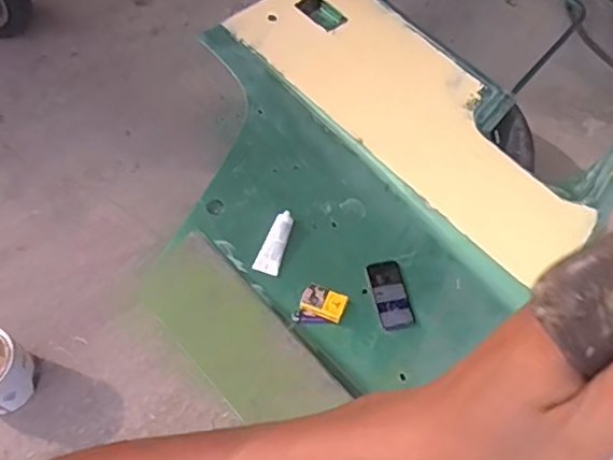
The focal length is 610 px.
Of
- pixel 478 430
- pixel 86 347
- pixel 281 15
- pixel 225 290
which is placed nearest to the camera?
pixel 478 430

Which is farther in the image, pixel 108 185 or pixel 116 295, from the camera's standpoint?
pixel 108 185

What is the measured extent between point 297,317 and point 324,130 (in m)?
0.479

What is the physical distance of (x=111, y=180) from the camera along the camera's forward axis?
5.603ft

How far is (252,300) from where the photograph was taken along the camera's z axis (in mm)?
1248

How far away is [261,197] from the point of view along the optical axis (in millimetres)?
1376

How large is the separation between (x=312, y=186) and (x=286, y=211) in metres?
0.092

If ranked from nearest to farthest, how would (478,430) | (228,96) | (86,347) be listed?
(478,430) < (86,347) < (228,96)

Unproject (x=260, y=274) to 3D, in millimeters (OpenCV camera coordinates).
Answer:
(-97, 94, 1291)

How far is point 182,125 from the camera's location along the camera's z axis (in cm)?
179.3

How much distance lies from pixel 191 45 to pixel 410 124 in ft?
2.809

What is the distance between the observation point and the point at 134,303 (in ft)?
5.028

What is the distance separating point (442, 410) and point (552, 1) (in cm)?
225.1

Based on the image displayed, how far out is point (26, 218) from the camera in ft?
5.371

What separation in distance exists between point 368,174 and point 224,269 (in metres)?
0.396

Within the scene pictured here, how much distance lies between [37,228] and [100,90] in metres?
0.491

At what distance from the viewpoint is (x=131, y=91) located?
186.0cm

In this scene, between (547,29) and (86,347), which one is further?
(547,29)

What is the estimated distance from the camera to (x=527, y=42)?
85.22 inches

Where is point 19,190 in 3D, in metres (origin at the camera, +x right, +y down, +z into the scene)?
(-0.786, -0.108, 1.676)

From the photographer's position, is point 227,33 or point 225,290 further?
point 227,33

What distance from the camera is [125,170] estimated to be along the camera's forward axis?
5.642 feet

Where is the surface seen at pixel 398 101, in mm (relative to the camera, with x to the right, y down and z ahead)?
(239, -335, 1592)
